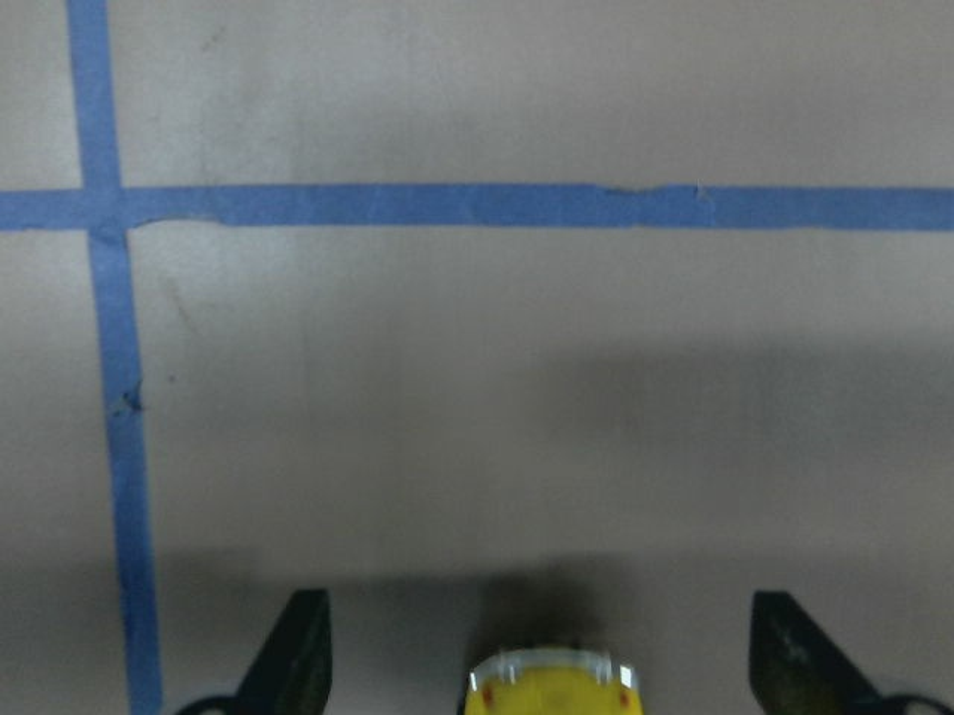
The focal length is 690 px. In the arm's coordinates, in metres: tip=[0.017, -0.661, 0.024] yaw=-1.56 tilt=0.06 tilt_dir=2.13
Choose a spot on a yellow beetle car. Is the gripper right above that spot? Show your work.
Yellow beetle car: pixel (534, 681)
Spot straight below the gripper: (532, 561)
Gap right in the picture ≈ 0.000 m
Gap up in the picture ≈ -0.024 m
Picture right, in the arm's axes = (cos(yaw), sin(yaw)) = (cos(-1.56), sin(-1.56)) = (0.011, -1.000)
Picture up, in the arm's axes = (-sin(yaw), cos(yaw)) = (1.000, 0.011)
Move = gap right × picture right + gap up × picture up = 0.000 × (0.011, -1.000) + (-0.024) × (1.000, 0.011) = (-0.024, 0.000) m
Goal = tip + move = (0.017, -0.661) + (-0.024, 0.000) = (-0.007, -0.661) m
Distance to move = √((-0.024)² + 0.000²) = 0.024 m
Lined up (within 0.02 m)? 0.024 ≥ 0.02, so no
